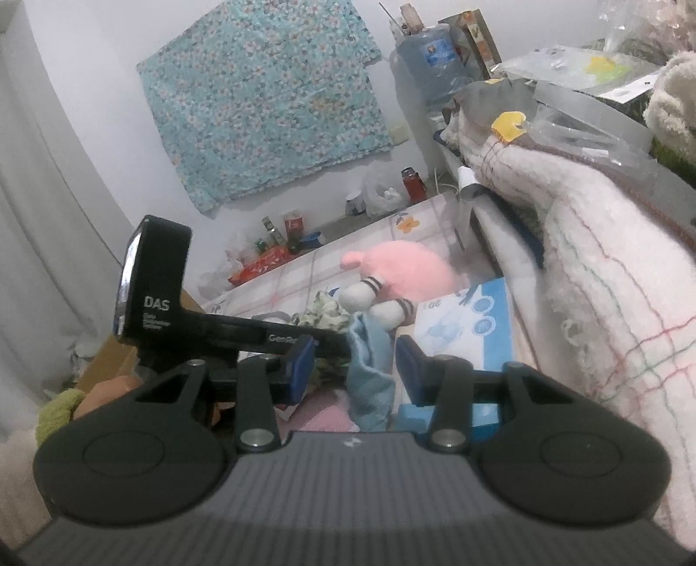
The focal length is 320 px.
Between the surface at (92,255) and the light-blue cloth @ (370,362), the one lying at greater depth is the surface at (92,255).
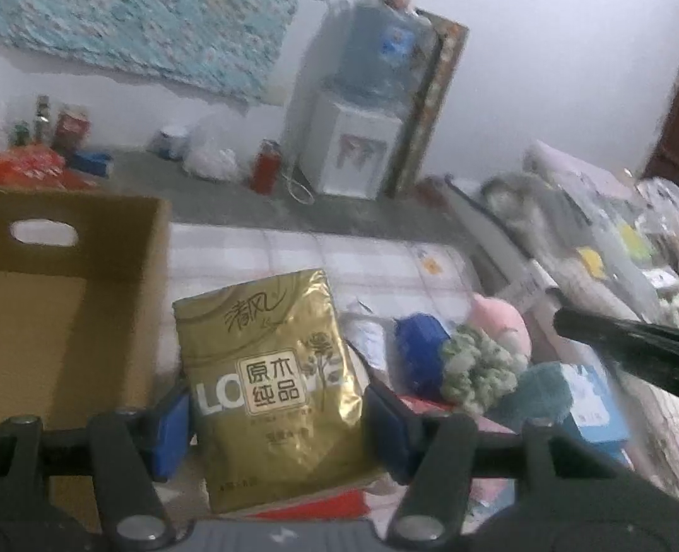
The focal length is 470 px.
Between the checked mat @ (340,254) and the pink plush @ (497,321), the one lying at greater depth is the checked mat.
